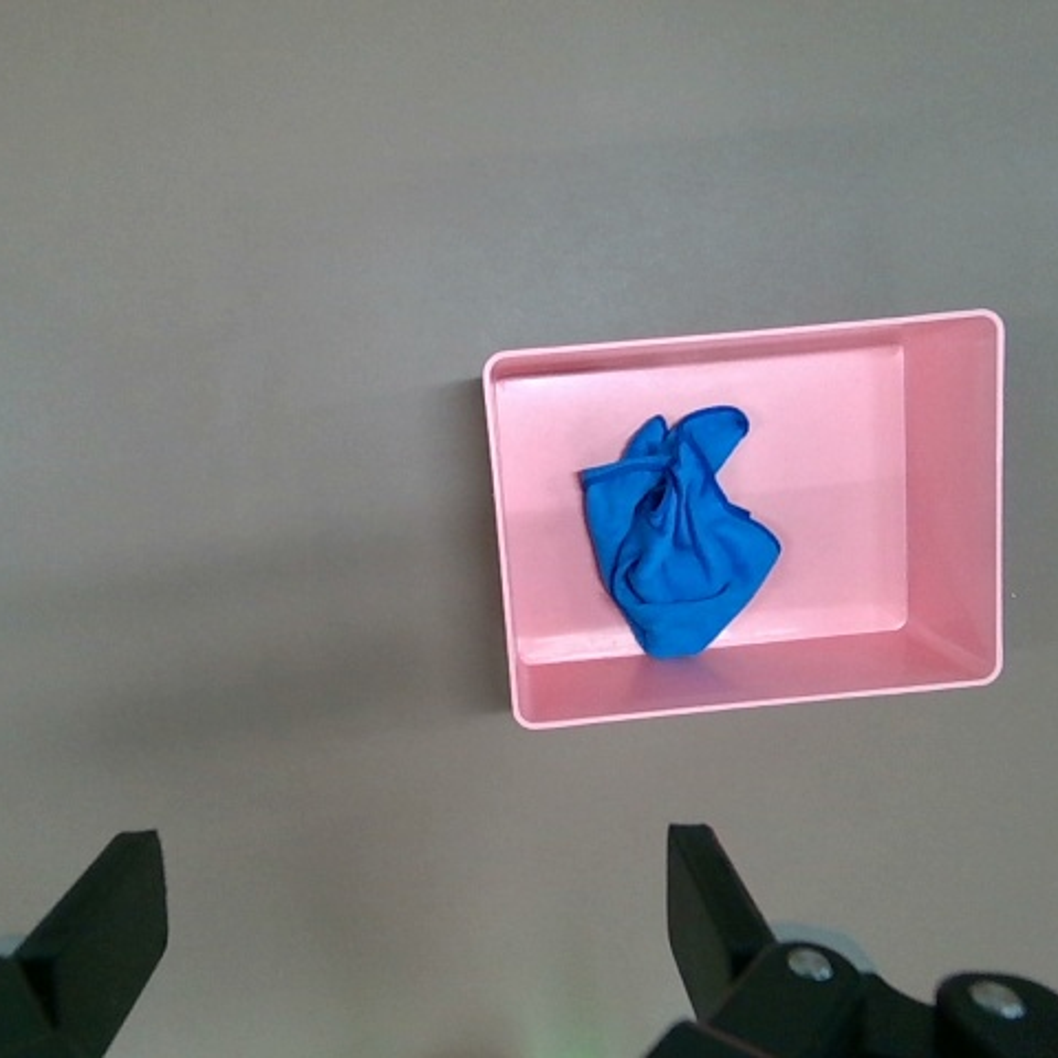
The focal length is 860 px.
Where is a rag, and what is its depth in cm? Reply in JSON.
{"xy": [679, 530], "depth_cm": 60.2}
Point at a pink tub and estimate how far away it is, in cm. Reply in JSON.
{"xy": [953, 505], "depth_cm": 57.9}
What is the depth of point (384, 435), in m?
0.616
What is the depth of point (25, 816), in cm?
65.7
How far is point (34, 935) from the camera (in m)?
0.117
